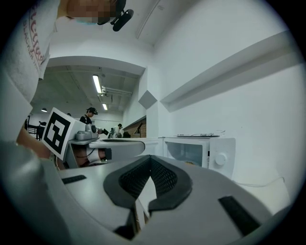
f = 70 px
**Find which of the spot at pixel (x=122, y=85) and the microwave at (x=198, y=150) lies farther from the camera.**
Ranking the spot at pixel (x=122, y=85) and the microwave at (x=198, y=150) by depth, the farther comes out as the spot at pixel (x=122, y=85).

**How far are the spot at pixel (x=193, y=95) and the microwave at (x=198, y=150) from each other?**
The distance of the spot at pixel (x=193, y=95) from the microwave at (x=198, y=150) is about 0.555 meters.

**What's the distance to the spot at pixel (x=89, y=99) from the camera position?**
The spot at pixel (x=89, y=99) appears at a camera distance of 4.124 meters.

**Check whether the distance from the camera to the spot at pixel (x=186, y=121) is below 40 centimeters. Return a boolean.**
False

